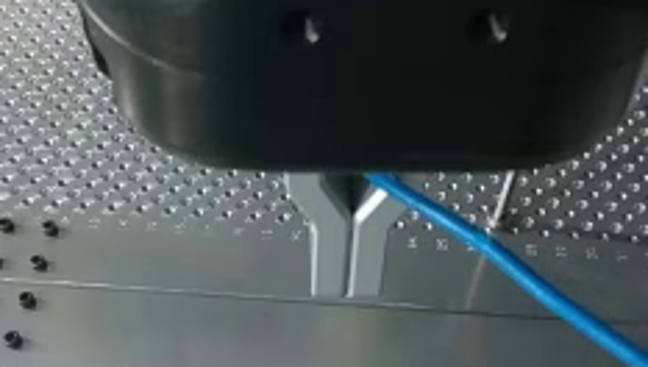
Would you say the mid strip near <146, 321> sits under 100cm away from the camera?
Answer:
Yes
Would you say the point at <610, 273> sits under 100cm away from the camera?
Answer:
Yes
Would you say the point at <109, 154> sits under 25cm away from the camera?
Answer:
No
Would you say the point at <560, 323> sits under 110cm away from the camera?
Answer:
Yes
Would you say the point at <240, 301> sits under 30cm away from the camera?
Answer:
No
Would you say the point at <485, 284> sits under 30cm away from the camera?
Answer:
No
